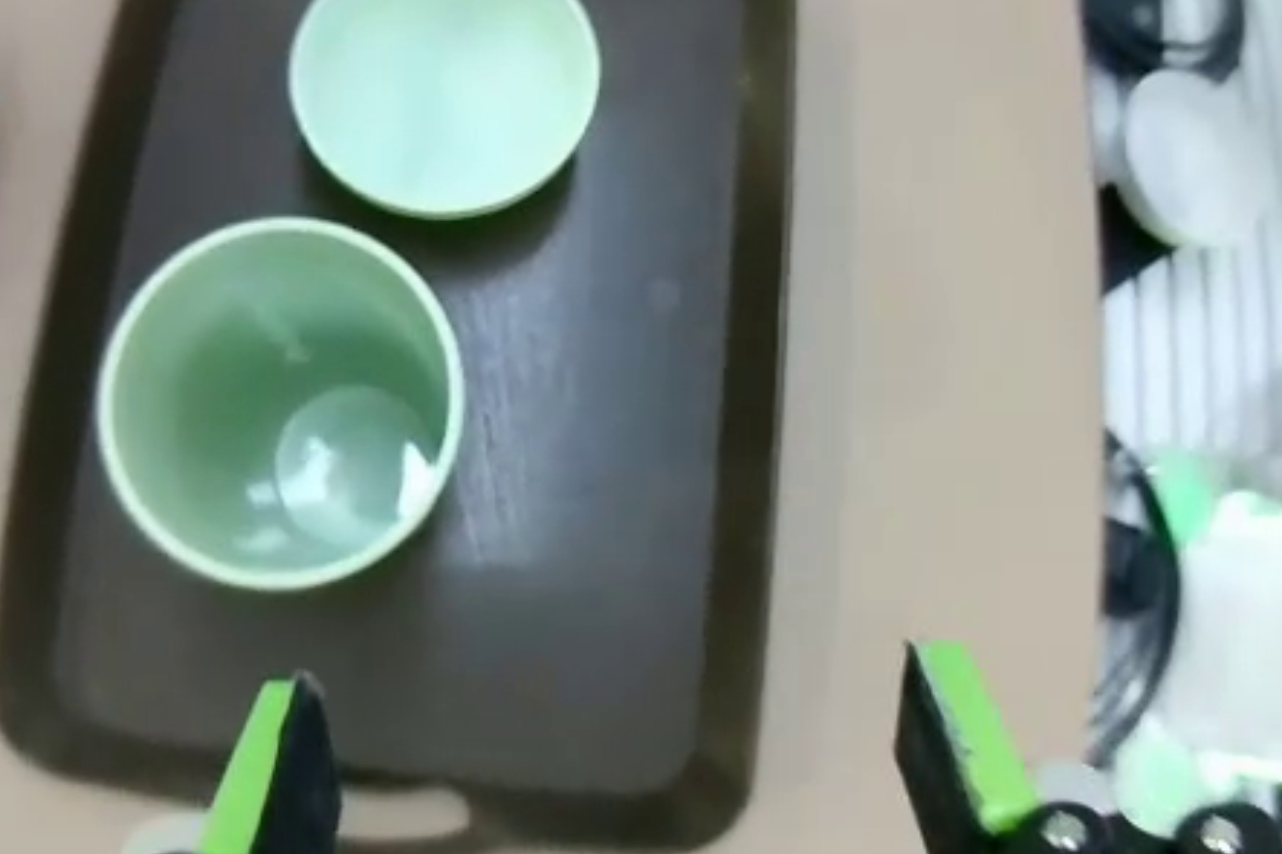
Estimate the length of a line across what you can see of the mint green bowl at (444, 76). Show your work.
Actual size ≈ 11.4 cm
Opposite edges: (290, 76), (600, 76)
Apparent size = 600 − 290 = 310 px
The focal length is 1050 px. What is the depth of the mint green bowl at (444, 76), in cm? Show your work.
Depth = focal length × actual size ÷ apparent size = 1050 × 11.4 ÷ 310 = 38.6 cm
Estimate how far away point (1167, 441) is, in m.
0.570
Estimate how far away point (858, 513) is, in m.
0.409
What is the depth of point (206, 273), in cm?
25.8
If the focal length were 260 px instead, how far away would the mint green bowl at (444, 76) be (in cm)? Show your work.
Depth = focal length × actual size ÷ apparent size = 260 × 11.4 ÷ 310 = 9.6 cm
